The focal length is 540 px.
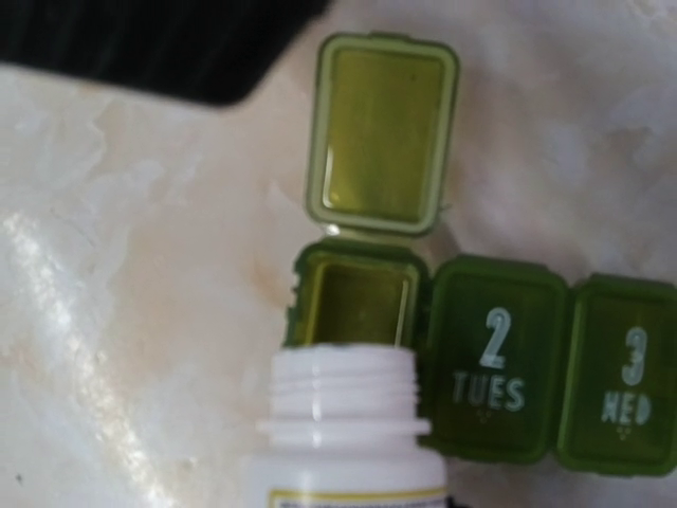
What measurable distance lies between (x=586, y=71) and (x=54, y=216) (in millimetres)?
154

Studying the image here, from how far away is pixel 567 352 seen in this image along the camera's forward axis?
0.341 feet

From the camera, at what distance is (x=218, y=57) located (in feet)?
0.122

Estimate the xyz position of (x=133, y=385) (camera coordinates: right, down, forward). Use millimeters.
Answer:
(-52, 34, 134)

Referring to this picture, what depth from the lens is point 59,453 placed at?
133 mm

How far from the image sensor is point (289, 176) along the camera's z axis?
0.454 ft

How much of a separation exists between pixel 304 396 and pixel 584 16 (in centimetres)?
13.3

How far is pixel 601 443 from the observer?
10.0 centimetres

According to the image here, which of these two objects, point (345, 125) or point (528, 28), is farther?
point (528, 28)

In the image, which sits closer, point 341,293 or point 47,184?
point 341,293

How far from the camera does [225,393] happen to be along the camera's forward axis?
0.133 meters

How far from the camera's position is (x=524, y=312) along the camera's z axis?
10.6 centimetres

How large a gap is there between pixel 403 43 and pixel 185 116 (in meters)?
0.066

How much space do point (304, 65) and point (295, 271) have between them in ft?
0.201

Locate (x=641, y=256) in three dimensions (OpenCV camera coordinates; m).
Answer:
(0.081, 0.001, 0.131)

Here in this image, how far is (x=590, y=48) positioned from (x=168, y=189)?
12.4 centimetres

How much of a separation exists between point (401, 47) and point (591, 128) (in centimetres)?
6.4

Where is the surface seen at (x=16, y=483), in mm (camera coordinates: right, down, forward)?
(-89, 65, 133)

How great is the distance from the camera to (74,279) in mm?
138

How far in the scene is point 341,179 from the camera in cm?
11.1

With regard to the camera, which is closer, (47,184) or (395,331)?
(395,331)
